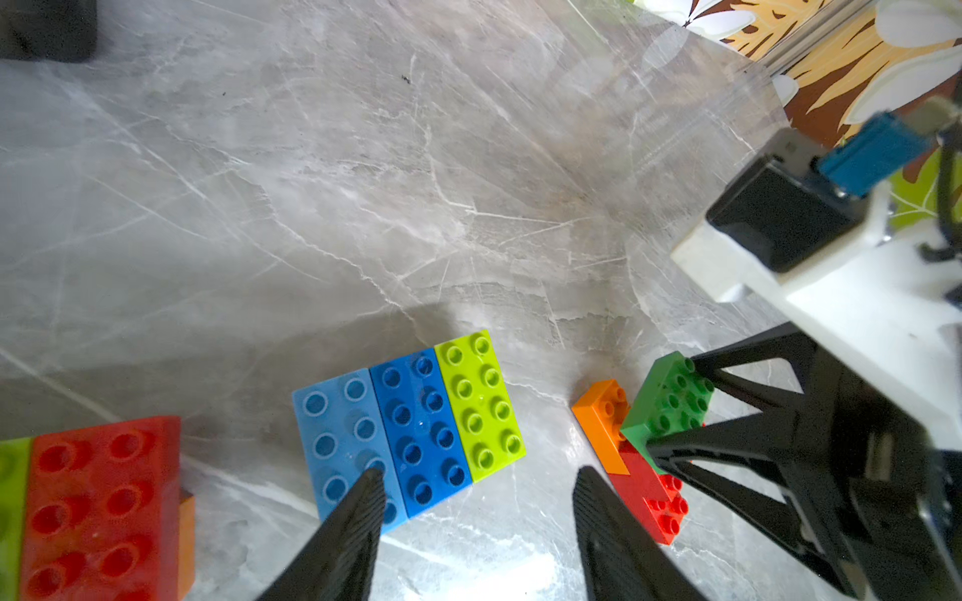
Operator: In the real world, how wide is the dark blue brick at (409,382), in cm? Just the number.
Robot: 3.1
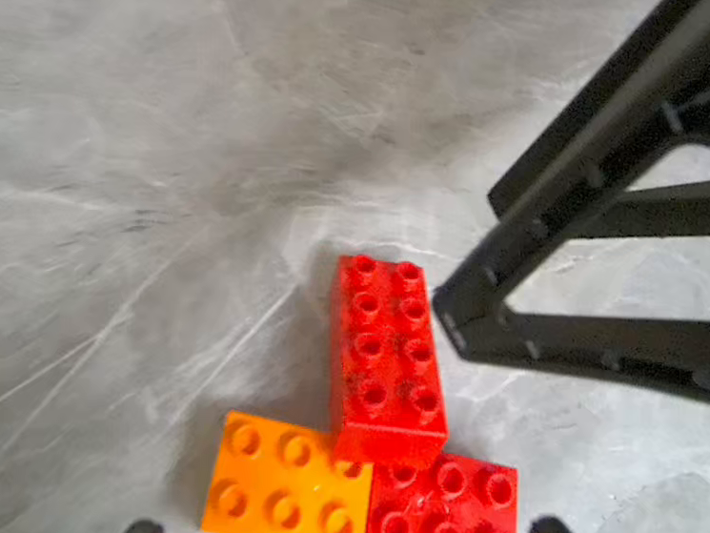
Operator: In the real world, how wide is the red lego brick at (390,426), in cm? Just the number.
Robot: 3.2
